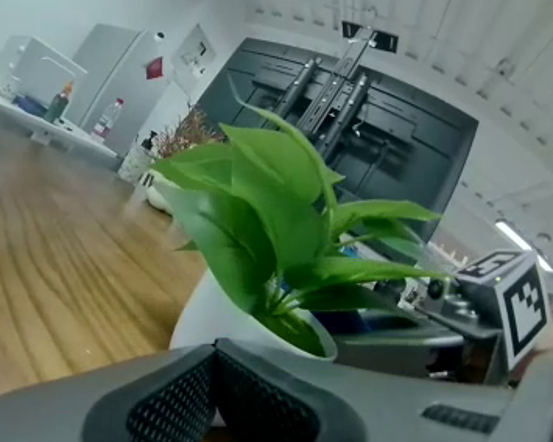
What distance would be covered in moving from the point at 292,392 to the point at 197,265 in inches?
13.38

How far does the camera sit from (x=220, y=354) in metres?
0.09

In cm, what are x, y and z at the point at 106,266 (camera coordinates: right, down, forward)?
(-16.4, 4.5, 18.8)

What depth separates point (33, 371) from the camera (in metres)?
0.06

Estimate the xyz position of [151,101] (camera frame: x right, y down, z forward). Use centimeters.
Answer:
(-85.7, -89.5, 145.3)

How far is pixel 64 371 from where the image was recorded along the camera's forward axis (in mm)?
75

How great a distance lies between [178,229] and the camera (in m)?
0.51

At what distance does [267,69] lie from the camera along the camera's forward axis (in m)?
0.94

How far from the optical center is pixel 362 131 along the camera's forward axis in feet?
2.84

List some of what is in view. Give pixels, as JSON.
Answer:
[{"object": "flower pot", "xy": [201, 313]}]

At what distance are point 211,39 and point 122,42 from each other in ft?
3.97

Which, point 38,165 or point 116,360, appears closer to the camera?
point 116,360

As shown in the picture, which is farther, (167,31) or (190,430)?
(167,31)

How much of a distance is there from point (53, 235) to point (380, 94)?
1.11 metres

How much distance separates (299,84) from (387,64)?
175.2cm

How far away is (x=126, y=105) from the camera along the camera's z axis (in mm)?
1262

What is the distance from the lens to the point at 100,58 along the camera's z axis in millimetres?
1056

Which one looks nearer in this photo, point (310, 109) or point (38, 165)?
point (38, 165)
